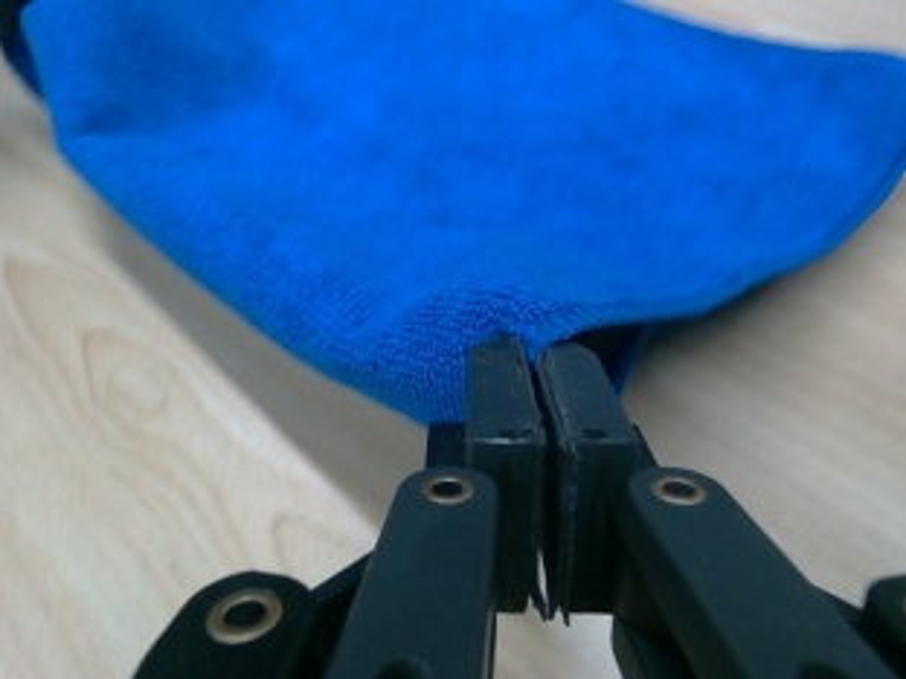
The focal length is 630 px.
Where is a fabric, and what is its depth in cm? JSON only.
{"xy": [437, 175], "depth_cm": 22.2}
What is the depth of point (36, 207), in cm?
24.3
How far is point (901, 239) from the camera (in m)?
0.194
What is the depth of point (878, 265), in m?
0.189
